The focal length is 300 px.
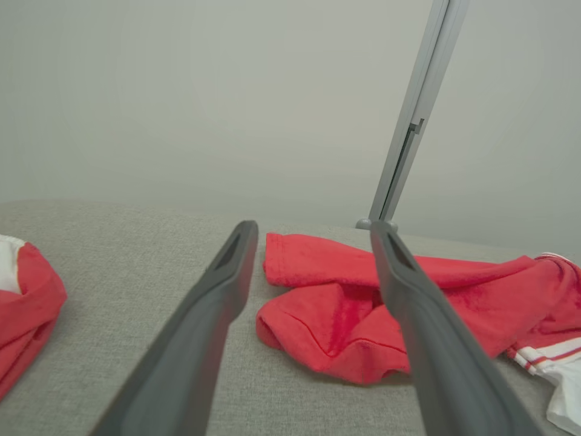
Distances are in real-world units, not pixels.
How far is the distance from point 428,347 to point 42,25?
31.92 inches

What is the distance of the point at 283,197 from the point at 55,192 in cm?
53.8

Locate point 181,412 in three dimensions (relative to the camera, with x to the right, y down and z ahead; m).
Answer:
(-0.019, 0.035, 0.056)

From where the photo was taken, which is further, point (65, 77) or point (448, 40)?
point (65, 77)

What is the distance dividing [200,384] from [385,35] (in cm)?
65.5

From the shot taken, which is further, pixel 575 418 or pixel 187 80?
pixel 187 80

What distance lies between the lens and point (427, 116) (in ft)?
2.031

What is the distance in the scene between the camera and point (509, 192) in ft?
2.265

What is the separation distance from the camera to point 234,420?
0.616ft

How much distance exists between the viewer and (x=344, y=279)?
25.9 centimetres

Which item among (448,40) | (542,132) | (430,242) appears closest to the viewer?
(430,242)

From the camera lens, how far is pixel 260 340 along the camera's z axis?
0.238 meters

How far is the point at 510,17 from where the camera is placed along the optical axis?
0.515 m

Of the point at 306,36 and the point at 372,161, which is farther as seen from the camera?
the point at 372,161

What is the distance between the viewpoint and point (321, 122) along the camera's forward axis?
634 millimetres

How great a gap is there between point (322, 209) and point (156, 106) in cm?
42.8

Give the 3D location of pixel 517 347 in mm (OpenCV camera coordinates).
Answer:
(196, 113, 234)

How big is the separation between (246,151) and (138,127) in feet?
0.759

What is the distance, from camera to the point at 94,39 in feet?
1.894

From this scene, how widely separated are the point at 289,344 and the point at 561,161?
0.821m

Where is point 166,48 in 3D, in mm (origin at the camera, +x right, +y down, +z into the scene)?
(-237, -328, 581)

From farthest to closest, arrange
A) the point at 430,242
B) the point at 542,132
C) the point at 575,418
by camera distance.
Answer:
the point at 542,132 > the point at 430,242 > the point at 575,418

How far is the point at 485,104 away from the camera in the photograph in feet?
1.956
